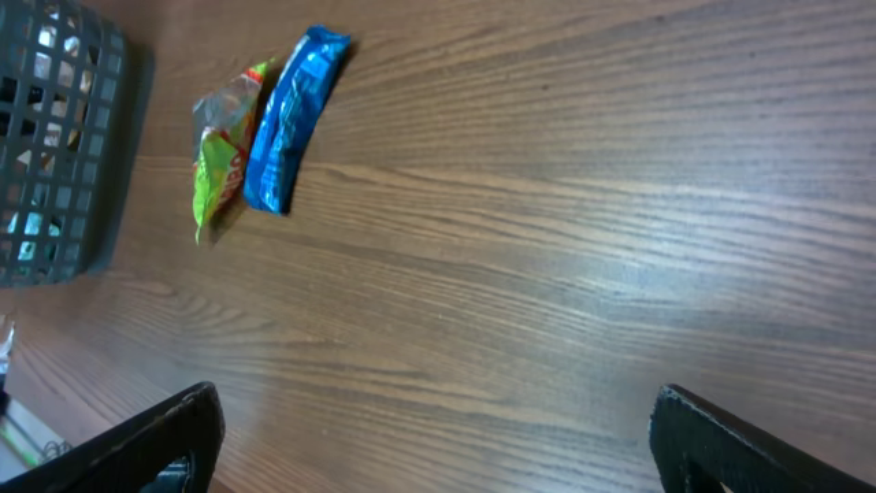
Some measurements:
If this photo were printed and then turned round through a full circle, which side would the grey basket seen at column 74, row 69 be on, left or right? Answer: left
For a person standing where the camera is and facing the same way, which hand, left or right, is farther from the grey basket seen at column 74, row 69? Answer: right
